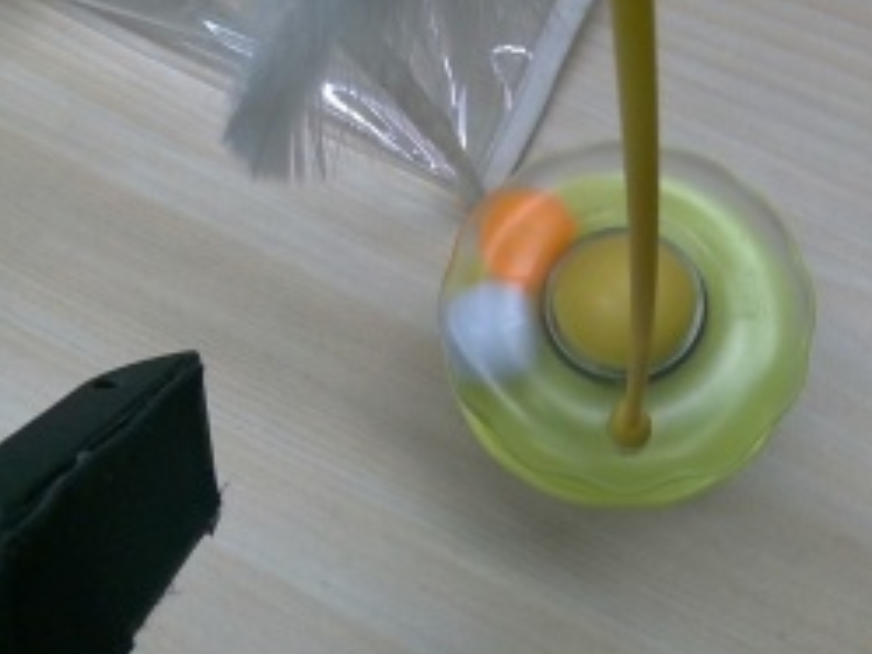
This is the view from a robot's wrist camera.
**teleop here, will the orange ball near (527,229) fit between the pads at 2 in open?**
Yes.

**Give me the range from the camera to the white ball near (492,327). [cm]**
Maybe 17.5 cm.

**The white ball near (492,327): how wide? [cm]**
I'd say 2.1 cm.

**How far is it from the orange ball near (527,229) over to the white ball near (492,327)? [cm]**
Approximately 2.5 cm.

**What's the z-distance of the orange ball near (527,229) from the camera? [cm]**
Looks like 17.9 cm.

